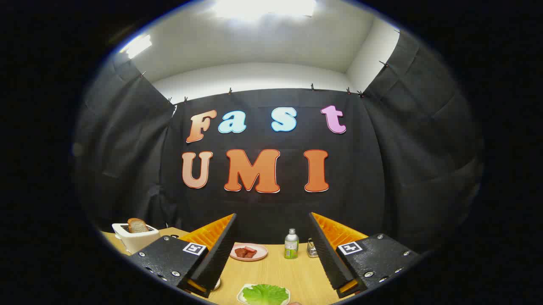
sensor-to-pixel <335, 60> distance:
172.0 centimeters
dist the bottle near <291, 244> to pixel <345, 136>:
93.7 centimeters
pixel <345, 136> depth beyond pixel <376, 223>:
30.1 centimeters
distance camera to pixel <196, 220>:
84.1 centimeters
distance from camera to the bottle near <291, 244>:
47.7 centimeters
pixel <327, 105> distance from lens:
112.8 centimeters
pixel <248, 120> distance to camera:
108.6 centimeters
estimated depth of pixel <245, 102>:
118.2 centimeters
